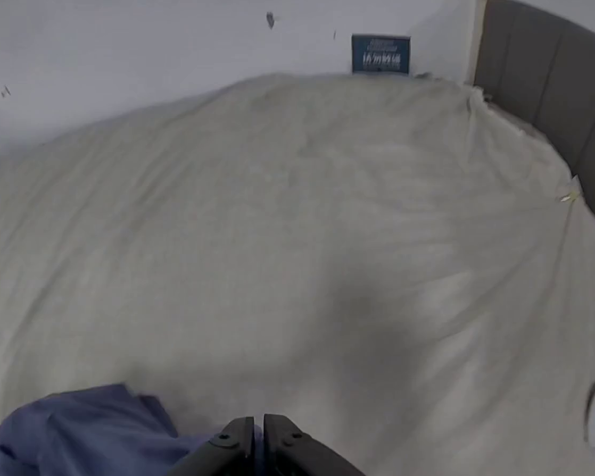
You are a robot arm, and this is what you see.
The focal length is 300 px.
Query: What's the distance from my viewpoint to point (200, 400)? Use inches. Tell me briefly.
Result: The depth of point (200, 400) is 9.9 inches.
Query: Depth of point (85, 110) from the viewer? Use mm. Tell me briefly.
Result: The estimated depth of point (85, 110) from the camera is 839 millimeters.
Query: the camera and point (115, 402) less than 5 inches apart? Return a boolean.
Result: false
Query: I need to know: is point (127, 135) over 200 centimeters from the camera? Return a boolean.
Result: false
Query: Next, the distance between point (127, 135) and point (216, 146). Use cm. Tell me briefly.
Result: A string stretched from point (127, 135) to point (216, 146) would measure 31.1 centimeters.
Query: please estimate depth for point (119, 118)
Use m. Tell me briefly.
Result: Along the camera's viewing axis, point (119, 118) is 0.787 meters out.
